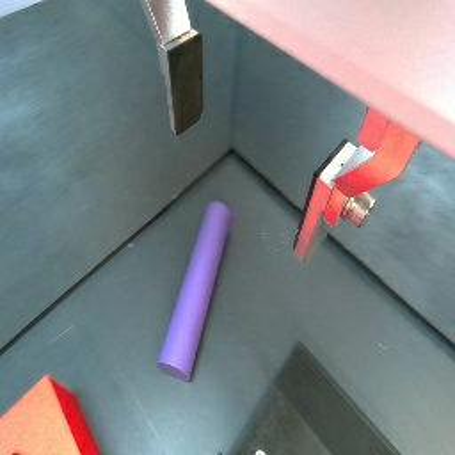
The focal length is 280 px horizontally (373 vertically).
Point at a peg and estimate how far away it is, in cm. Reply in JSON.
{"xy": [196, 288], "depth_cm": 27.4}
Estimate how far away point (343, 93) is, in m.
0.332
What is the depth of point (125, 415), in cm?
25.9
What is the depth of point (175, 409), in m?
0.260
